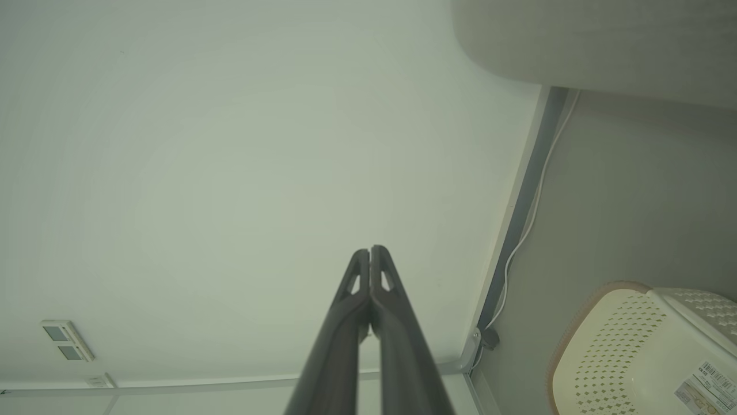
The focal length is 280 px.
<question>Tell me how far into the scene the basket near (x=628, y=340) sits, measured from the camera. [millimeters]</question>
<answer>roughly 444 millimeters</answer>
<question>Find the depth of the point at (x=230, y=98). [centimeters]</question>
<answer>roughly 55.9 centimeters</answer>
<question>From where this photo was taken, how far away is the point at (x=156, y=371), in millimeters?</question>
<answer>roughly 918 millimeters</answer>
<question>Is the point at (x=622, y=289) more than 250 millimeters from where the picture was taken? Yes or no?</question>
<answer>yes</answer>
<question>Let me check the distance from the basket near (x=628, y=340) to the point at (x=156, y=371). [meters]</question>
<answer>roughly 1.259 meters</answer>
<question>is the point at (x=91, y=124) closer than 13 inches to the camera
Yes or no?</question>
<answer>no</answer>
